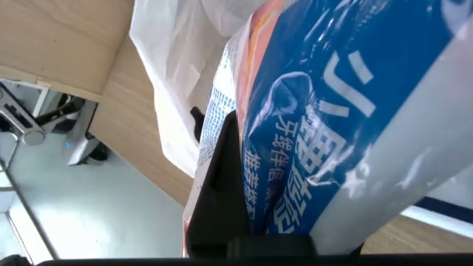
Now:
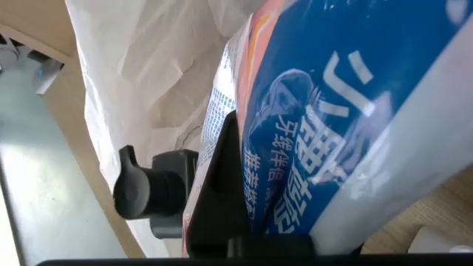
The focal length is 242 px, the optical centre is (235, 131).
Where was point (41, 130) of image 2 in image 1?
[69, 183]
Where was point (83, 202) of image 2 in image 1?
[125, 235]
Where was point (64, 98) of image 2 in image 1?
[110, 124]
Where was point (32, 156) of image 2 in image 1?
[67, 209]
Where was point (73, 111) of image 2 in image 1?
[121, 131]
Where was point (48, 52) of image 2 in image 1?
[87, 95]
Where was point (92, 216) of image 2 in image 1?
[136, 246]
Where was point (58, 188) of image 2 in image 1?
[99, 231]
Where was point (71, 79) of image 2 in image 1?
[111, 109]
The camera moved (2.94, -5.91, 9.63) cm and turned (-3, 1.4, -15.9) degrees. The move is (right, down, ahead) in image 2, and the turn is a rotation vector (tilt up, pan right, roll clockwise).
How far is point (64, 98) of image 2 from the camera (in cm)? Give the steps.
In image 1: (110, 124)
Lens distortion: small
Corrected for the turn = (110, 124) rotated by (3, -1.4, 15.9) degrees = (110, 76)
Parallax in x = 110 − 64 = 46 px
Pixels from centre = 110 − 235 = -125 px
Depth = (focal length × move right − pixels from centre × move ahead) ÷ parallax = (242 × 2.94 − (-125) × 9.63) ÷ 46 = (711.48 − (-1203.75)) ÷ 46 = 1915.23 ÷ 46 = 41.6 cm
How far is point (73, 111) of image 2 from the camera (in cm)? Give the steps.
In image 1: (121, 131)
Lens distortion: small
Corrected for the turn = (121, 131) rotated by (3, -1.4, 15.9) degrees = (119, 86)
Parallax in x = 119 − 73 = 46 px
Pixels from centre = 119 − 235 = -116 px
Depth = (focal length × move right − pixels from centre × move ahead) ÷ parallax = (242 × 2.94 − (-116) × 9.63) ÷ 46 = (711.48 − (-1117.08)) ÷ 46 = 1828.56 ÷ 46 = 39.8 cm
